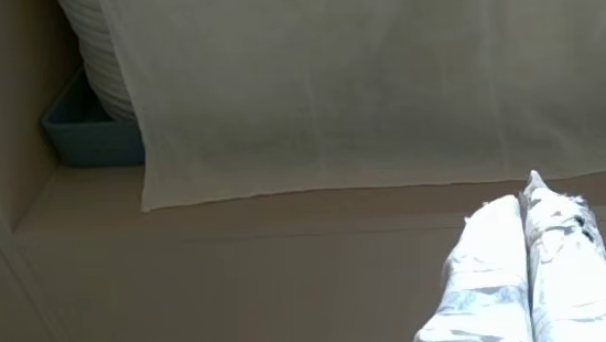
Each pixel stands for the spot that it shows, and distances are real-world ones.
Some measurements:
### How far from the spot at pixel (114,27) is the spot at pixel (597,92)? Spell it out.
Thirty-eight centimetres.

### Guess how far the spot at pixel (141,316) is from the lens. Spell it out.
Sixty-five centimetres.

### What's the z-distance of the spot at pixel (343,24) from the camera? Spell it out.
Fifty-eight centimetres.

